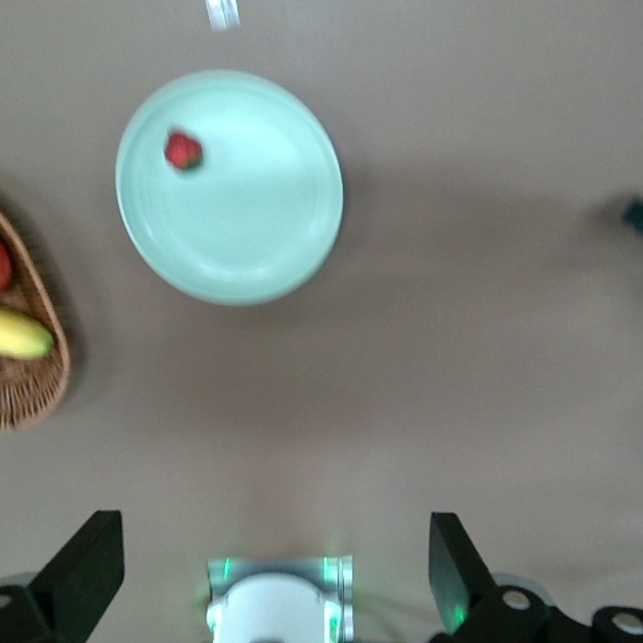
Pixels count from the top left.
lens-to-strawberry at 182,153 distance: 17.0 in.
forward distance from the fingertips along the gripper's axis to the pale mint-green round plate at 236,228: 13.2 in.
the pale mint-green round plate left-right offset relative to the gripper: 2.4 in to the left.
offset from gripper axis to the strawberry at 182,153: 3.8 in to the left, 7.2 in up.
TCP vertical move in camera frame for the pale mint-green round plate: Up.
